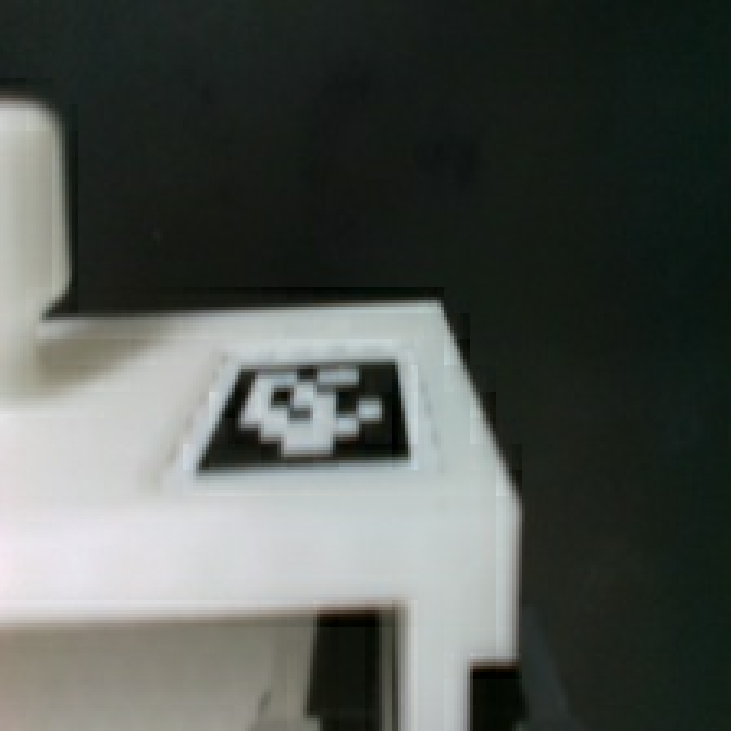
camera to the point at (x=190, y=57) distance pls 120 mm.
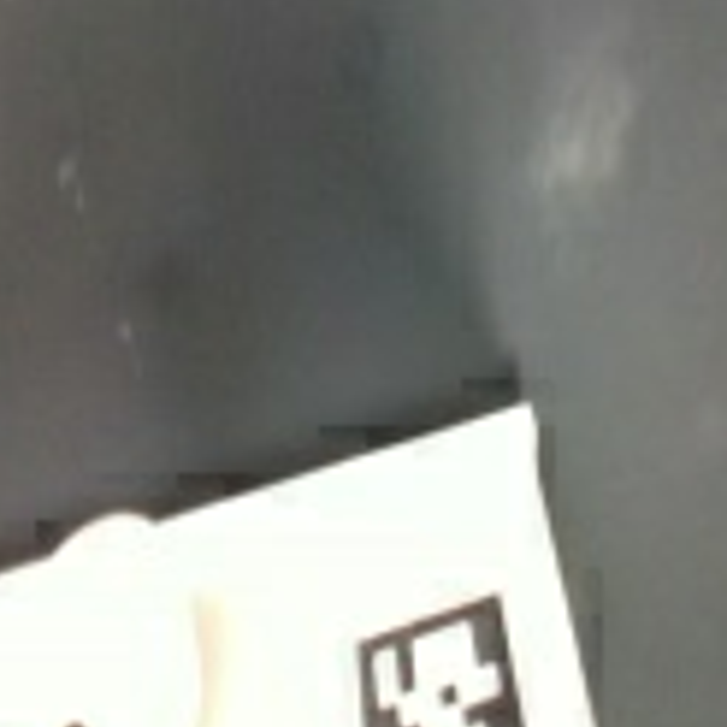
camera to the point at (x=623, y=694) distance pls 166 mm.
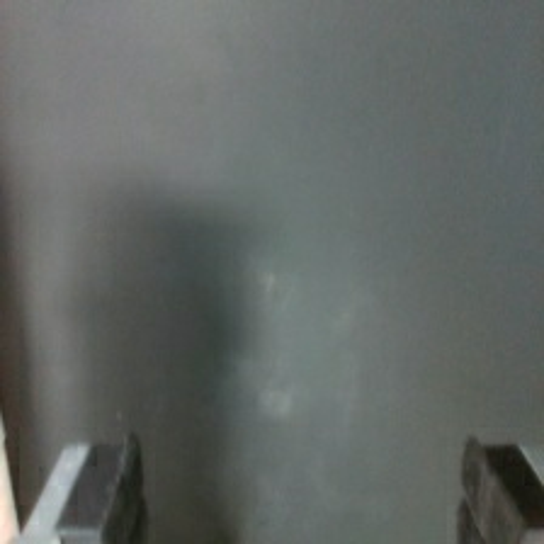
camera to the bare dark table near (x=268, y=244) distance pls 158 mm.
